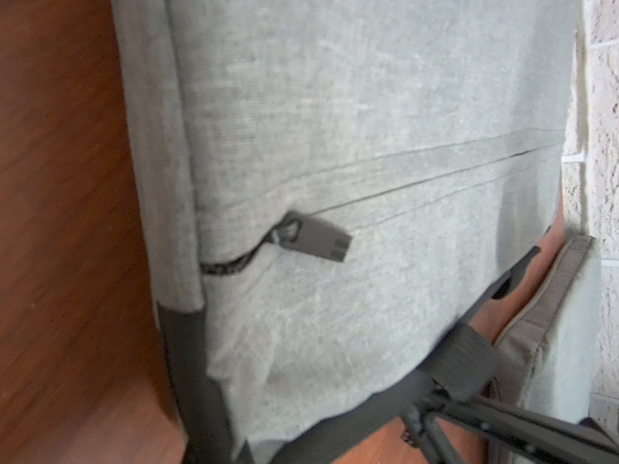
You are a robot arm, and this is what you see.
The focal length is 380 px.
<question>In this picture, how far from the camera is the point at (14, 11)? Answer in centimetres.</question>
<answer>6.9 centimetres</answer>
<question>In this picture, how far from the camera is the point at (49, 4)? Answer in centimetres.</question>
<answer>7.3 centimetres</answer>
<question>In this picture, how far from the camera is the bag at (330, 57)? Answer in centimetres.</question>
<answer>9.1 centimetres</answer>
